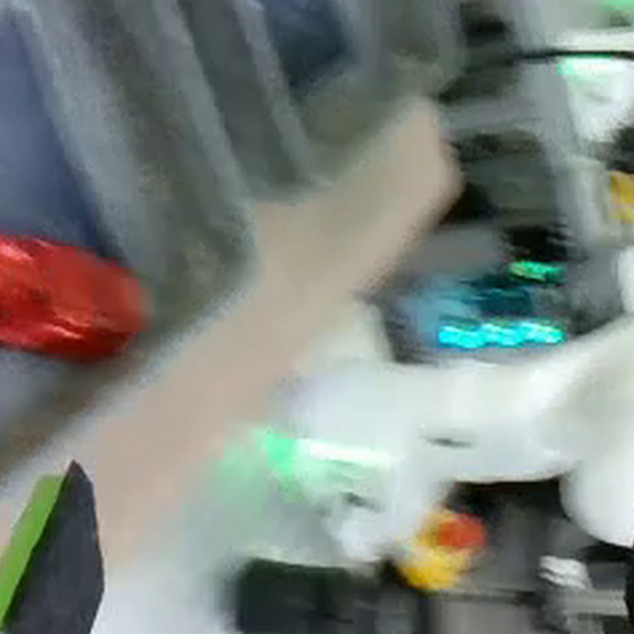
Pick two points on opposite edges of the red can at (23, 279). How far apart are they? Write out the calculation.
Physical size: about 5.9 cm
Opposite edges: (11, 345), (31, 240)
Size in pixels = sqrt((31 - 11)^2 + (345 - 240)^2) = 107 px
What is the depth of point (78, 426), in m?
0.487
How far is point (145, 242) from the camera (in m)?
0.595
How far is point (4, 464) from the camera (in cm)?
46.4
